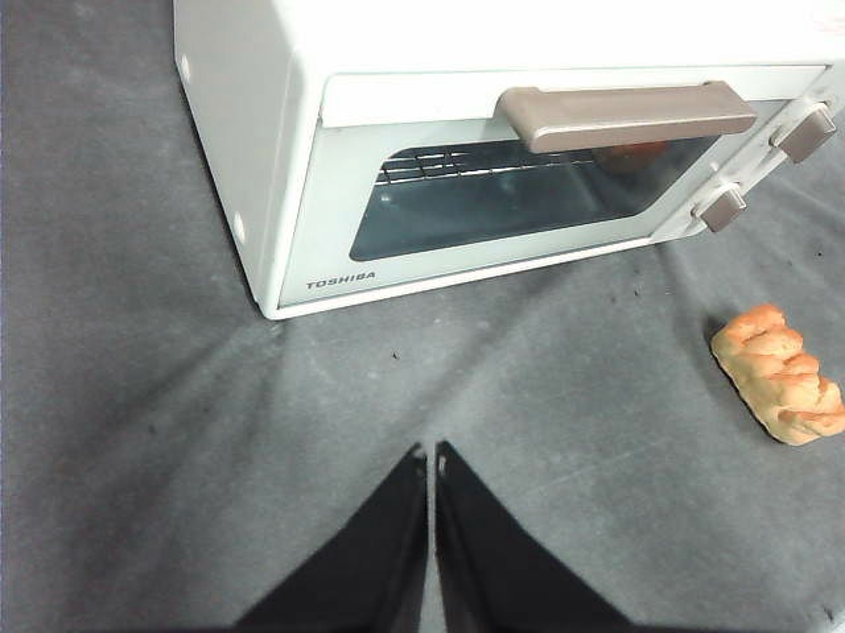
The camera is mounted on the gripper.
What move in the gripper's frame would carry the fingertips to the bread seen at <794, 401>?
right 25.3 centimeters, down 13.3 centimeters, forward 27.1 centimeters
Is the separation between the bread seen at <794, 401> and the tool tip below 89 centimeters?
yes
